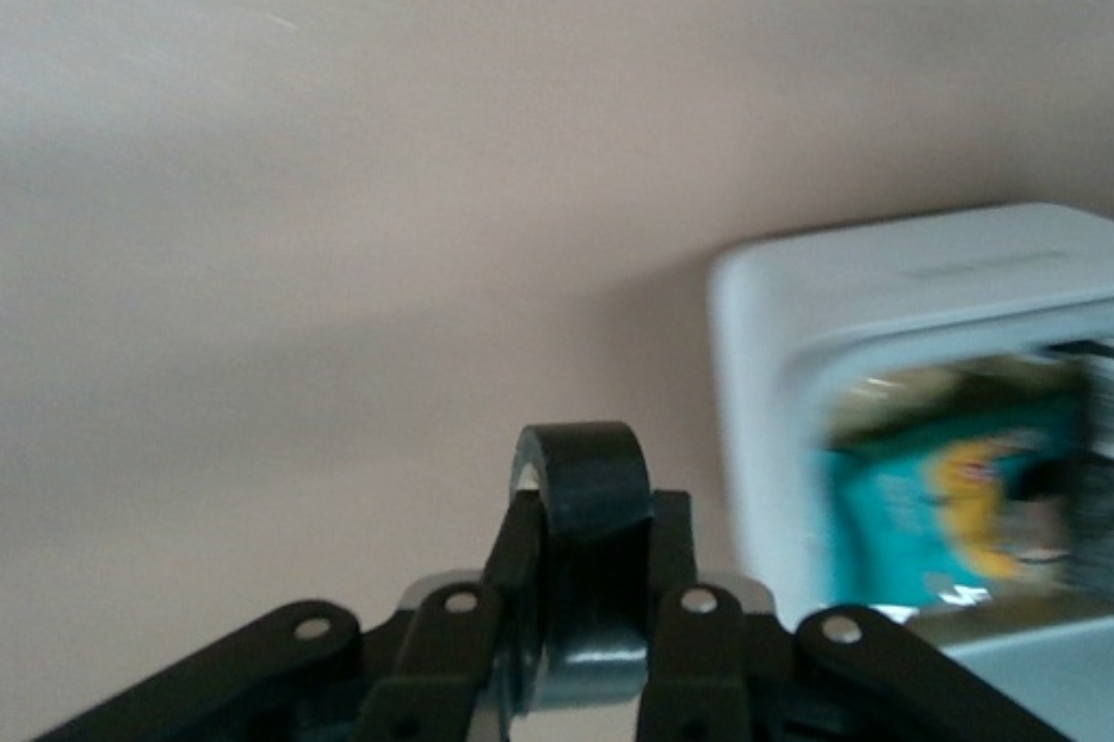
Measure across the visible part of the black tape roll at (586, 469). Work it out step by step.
Actual span ~ 4.9 cm
Edges: (577, 423), (595, 703)
Apparent span = sqrt((595 - 577)**2 + (703 - 423)**2) = 281 px
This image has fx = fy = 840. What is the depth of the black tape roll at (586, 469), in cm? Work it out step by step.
Depth = focal length * actual span / apparent span = 840 * 4.9 / 281 = 14.6 cm
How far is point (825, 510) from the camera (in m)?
0.24
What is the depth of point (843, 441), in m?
0.24
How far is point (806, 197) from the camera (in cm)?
31.3
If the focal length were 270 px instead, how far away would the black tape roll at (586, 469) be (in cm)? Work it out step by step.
Depth = focal length * actual span / apparent span = 270 * 4.9 / 281 = 4.7 cm
